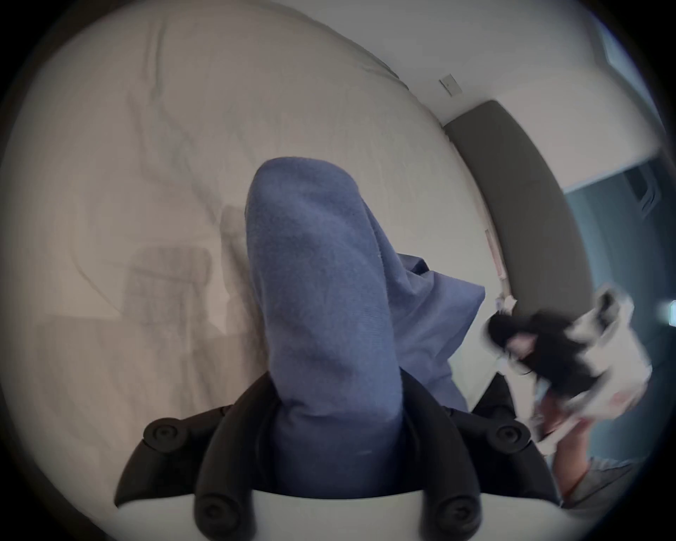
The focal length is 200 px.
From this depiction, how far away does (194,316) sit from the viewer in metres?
0.081

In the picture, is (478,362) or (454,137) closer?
(478,362)

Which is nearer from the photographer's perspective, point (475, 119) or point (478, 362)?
point (478, 362)

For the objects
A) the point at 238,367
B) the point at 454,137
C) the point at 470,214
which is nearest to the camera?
the point at 238,367

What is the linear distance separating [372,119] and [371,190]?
184mm

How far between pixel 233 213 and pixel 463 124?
1.613m

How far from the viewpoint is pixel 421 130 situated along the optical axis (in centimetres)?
49.2

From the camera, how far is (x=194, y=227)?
91mm

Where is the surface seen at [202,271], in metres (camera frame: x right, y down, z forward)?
(-0.071, 0.000, 0.089)

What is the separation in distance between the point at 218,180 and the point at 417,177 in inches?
12.44

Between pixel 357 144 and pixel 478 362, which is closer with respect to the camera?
pixel 357 144

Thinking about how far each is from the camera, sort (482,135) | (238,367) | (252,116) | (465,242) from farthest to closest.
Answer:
(482,135)
(465,242)
(252,116)
(238,367)

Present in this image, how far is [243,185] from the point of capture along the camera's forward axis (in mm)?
115

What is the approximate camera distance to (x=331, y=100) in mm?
212

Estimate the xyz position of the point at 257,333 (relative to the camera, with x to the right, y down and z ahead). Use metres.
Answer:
(-0.044, 0.034, 0.101)

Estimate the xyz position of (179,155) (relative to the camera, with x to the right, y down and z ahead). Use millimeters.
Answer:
(-103, -75, 88)

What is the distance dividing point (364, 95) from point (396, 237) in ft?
1.060

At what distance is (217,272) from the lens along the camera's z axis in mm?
94

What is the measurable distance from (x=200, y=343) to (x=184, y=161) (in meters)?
0.111

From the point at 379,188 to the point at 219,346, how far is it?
21.5 cm

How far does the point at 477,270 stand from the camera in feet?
1.396

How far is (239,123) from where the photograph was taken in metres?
0.121

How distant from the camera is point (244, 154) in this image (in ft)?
0.393
